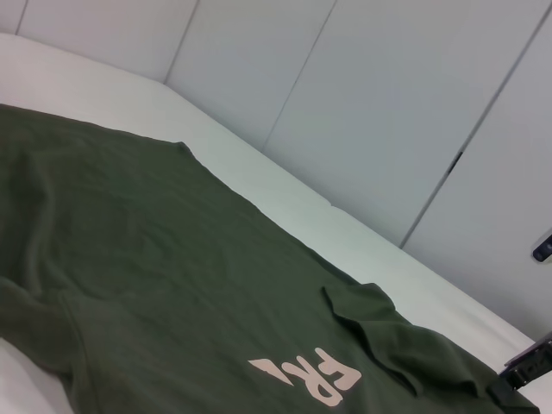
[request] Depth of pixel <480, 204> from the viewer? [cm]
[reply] About 93.4 centimetres
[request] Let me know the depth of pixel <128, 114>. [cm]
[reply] About 88.9 centimetres
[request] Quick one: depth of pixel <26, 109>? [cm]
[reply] About 64.7 centimetres
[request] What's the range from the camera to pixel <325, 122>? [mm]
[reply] About 1100 millimetres
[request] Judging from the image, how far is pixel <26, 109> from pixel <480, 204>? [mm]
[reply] About 736 millimetres
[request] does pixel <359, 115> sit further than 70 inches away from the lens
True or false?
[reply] False
